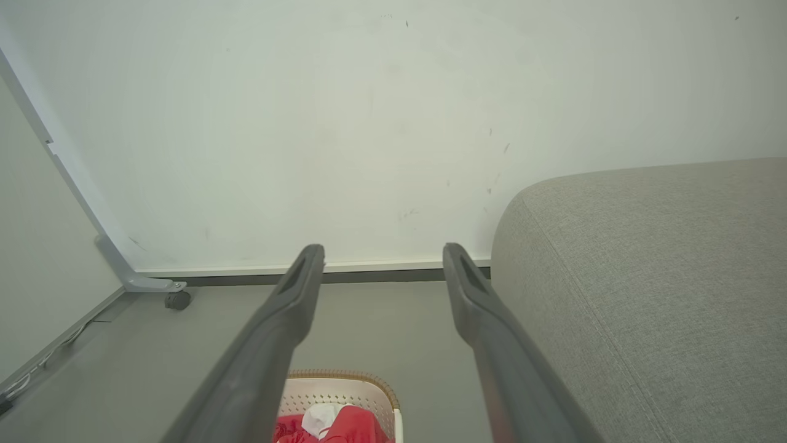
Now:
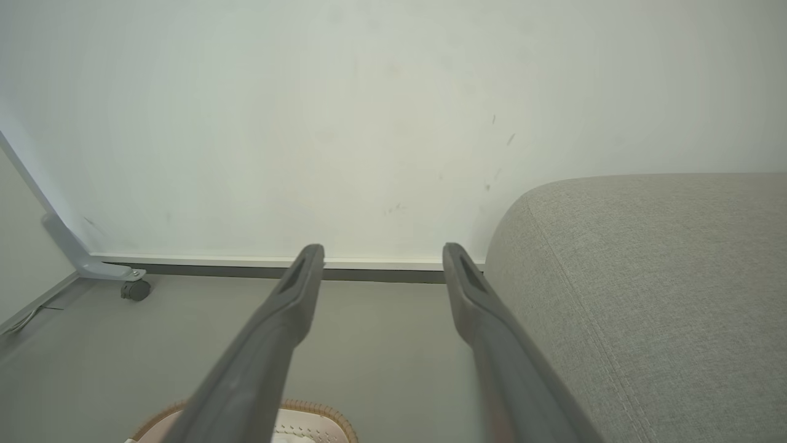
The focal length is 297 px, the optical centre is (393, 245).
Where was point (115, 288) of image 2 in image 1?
[159, 299]
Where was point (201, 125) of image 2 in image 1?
[241, 151]
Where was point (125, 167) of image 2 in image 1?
[170, 191]
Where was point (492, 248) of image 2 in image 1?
[496, 245]
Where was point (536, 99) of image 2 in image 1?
[523, 115]
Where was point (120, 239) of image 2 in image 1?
[162, 255]
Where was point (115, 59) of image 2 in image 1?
[166, 100]
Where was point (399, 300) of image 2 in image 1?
[415, 296]
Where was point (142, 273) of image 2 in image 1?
[183, 285]
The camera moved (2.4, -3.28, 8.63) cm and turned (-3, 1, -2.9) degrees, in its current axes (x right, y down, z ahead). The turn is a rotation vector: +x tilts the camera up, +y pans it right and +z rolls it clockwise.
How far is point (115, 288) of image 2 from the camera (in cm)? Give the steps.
In image 1: (159, 299)
Lens distortion: too large to triangulate
Depth ≈ 78.0 cm
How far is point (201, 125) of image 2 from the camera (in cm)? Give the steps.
In image 1: (241, 151)
Lens distortion: small
Without the rotation = (241, 151) rotated by (3, -1, 2.9) degrees = (237, 125)
Disparity in x = 237 − 201 = 36 px
Pixels from centre = 237 − 393 = -156 px
Depth = (focal length × move right − pixels from centre × move ahead) ÷ disparity = (297 × 2.4 − (-156) × 8.63) ÷ 36 = (712.8 − (-1346.28)) ÷ 36 = 2059.08 ÷ 36 = 57.2 cm
